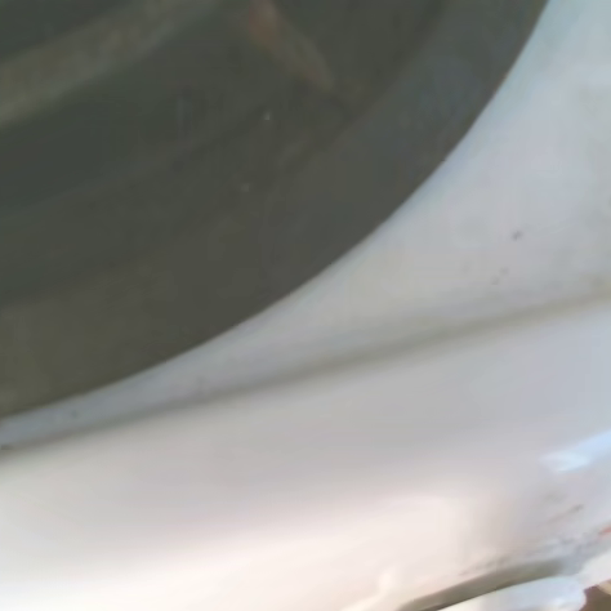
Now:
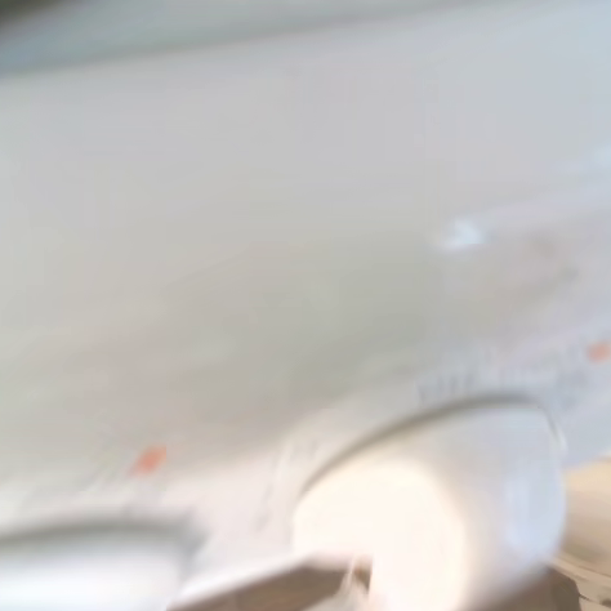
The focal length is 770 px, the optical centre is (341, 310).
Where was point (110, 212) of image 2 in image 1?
[230, 510]
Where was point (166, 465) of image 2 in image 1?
out of view
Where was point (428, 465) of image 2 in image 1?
out of view
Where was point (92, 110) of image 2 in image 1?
[218, 440]
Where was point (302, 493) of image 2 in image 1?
out of view
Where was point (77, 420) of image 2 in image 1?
out of view
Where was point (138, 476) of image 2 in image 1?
out of view
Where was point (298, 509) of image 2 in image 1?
out of view
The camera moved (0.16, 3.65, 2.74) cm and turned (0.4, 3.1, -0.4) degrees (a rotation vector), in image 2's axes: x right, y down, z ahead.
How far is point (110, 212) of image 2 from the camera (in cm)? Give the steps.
In image 1: (230, 510)
Lens distortion: small
Without the rotation = (230, 510) rotated by (-0.4, -3.1, 0.4) degrees = (185, 517)
Disparity in y = 517 - 212 = 305 px
Pixels from centre = 517 - 310 = 207 px
Depth = (focal length * move down - pixels from centre * move ahead) / disparity = (770 * 3.65 - 207 * 2.74) / 305 = (2810.5 - 567.18) / 305 = 2243.32 / 305 = 7.4 cm
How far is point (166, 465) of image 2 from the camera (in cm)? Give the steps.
In image 1: out of view, so can't triangulate
Depth by eye ~ 10.5 cm
